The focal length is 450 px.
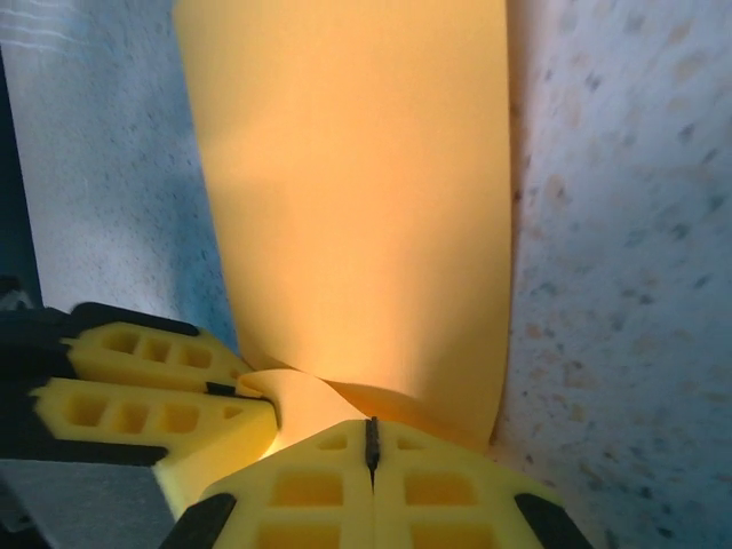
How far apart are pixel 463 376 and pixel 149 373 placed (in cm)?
9.5

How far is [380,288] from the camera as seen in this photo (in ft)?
0.34

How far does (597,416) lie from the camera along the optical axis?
0.233 feet

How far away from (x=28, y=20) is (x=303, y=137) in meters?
0.42

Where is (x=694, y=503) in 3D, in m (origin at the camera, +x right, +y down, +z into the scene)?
(0.046, 0.032, 0.063)

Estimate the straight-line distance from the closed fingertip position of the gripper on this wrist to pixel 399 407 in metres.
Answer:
0.01

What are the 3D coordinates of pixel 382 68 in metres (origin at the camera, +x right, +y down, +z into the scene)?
(0.003, -0.042, 0.090)

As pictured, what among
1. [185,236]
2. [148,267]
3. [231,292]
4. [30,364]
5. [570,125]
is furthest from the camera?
[148,267]

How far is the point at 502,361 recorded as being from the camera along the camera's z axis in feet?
0.27

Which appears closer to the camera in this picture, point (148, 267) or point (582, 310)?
point (582, 310)

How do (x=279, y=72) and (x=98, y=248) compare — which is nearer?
(x=279, y=72)

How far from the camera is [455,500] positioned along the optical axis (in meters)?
0.07

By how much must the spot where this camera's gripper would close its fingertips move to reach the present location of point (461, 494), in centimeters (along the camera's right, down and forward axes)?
(1.3, -0.1, -2.4)

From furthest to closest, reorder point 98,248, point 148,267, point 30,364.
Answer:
point 98,248 > point 148,267 > point 30,364

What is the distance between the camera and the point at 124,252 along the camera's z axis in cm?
25.8

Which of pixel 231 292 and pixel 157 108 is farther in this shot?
pixel 157 108

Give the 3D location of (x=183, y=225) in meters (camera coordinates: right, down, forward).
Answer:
(-0.077, -0.022, 0.186)

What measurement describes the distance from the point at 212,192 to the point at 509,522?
0.441ft

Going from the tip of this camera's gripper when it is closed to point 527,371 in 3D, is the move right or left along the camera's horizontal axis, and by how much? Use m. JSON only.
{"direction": "right", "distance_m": 0.027}

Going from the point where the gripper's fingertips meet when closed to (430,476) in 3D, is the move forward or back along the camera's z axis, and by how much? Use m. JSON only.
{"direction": "back", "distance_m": 0.023}

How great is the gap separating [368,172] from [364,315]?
1.33 inches

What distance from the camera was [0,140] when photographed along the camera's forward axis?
53.8cm

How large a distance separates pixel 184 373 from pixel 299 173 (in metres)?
0.07

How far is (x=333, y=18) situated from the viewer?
0.315 ft

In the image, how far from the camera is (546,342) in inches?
2.98

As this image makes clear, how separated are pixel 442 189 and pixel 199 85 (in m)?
0.10

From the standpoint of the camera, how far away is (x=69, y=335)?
132 millimetres
